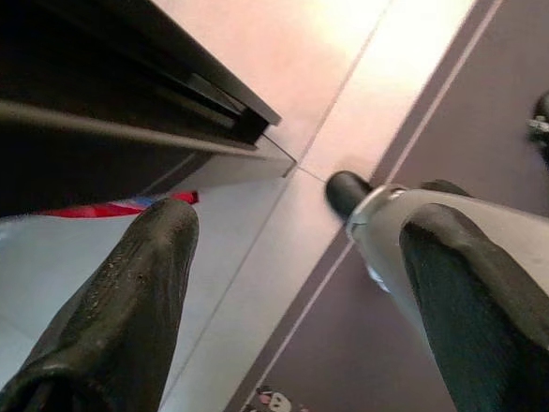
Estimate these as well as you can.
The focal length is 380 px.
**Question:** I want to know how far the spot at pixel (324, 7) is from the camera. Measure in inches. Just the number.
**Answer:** 24.2

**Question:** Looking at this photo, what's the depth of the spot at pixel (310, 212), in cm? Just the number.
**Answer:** 64.5

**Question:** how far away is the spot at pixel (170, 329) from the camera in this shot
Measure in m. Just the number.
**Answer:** 0.080

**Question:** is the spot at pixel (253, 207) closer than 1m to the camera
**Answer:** yes

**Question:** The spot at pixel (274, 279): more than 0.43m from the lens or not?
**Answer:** yes

